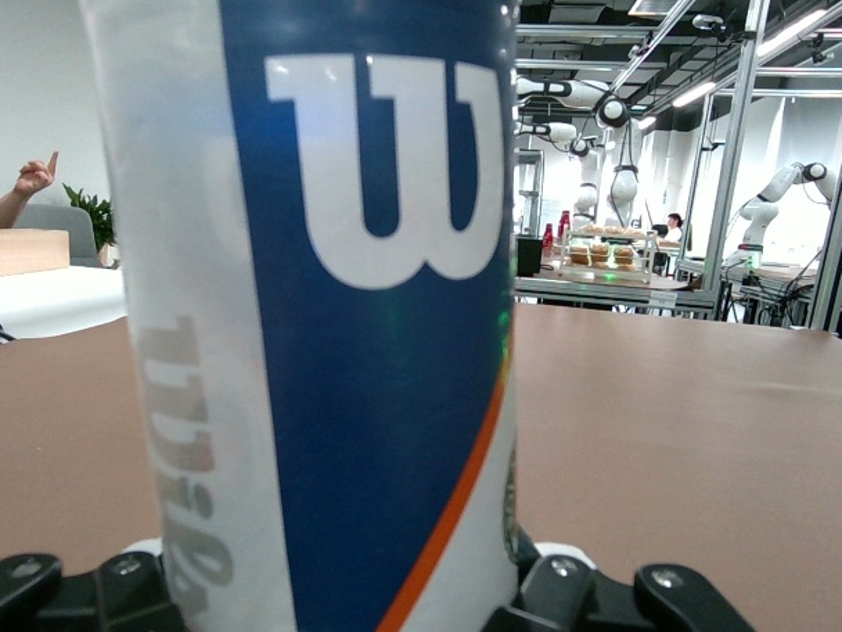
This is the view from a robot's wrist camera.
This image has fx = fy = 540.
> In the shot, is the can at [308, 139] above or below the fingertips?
Above.
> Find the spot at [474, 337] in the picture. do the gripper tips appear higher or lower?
Lower.
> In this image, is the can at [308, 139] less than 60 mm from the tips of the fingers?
No.
